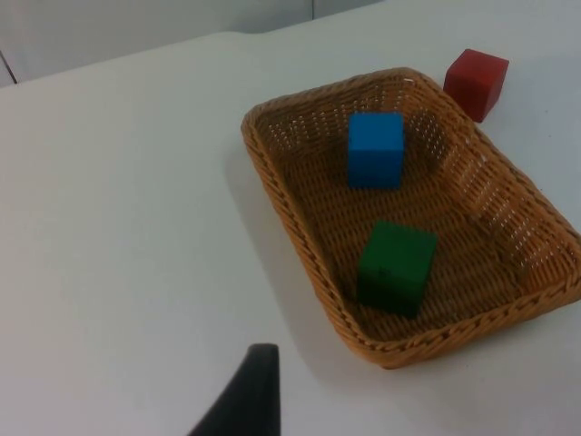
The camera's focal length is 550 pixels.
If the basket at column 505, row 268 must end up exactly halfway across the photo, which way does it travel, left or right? left
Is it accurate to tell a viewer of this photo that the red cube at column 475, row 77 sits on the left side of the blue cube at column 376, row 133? no
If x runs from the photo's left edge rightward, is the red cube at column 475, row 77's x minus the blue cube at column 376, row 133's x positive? yes
